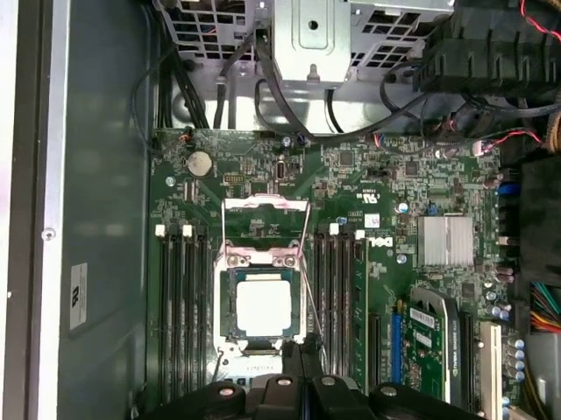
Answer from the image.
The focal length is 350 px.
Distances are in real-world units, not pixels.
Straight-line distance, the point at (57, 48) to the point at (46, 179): 2.1 inches.
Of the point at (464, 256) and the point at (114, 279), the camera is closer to the point at (114, 279).
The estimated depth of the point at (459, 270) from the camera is 12.0 inches.
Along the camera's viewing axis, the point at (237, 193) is 11.3 inches out.
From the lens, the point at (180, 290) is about 11.0 inches away.
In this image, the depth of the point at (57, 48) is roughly 5.3 inches.
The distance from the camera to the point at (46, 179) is 5.2 inches.
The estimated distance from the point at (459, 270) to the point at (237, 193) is 8.1 inches.
